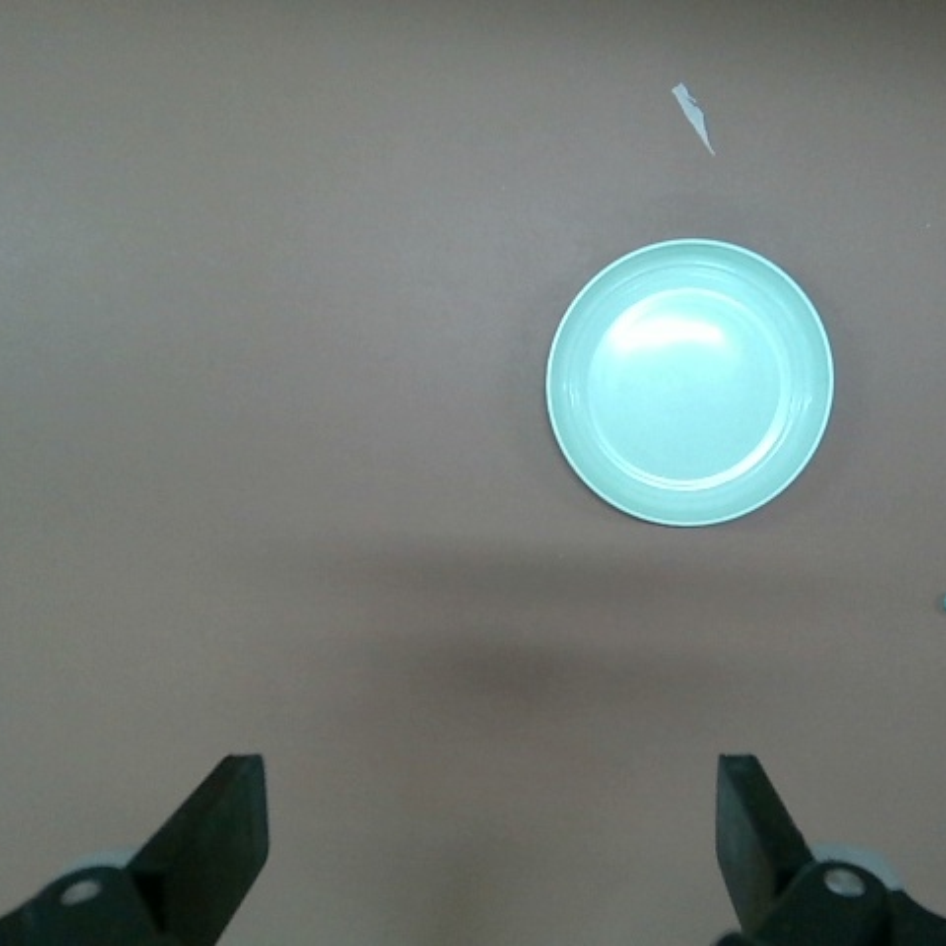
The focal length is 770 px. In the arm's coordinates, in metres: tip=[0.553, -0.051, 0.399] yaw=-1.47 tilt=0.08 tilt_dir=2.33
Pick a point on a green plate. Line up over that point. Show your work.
Green plate: at (690, 365)
Where the gripper would land: (562, 491)
Error right in the image: about 0.093 m
Error up in the image: about 0.090 m
Image right, in the arm's axes = (cos(yaw), sin(yaw)) = (cos(-1.47), sin(-1.47)) = (0.101, -0.995)
Image up, in the arm's axes = (-sin(yaw), cos(yaw)) = (0.995, 0.101)
Move = error right * image right + error up * image up = 0.093 * (0.101, -0.995) + 0.090 * (0.995, 0.101) = (0.099, -0.083) m
New position = tip + move = (0.553, -0.051) + (0.099, -0.083) = (0.652, -0.134) m
Length of the move = sqrt(0.099^2 + (-0.083)^2) = 0.129 m
Already lined up (within 0.02 m)? 0.129 >= 0.02, so no
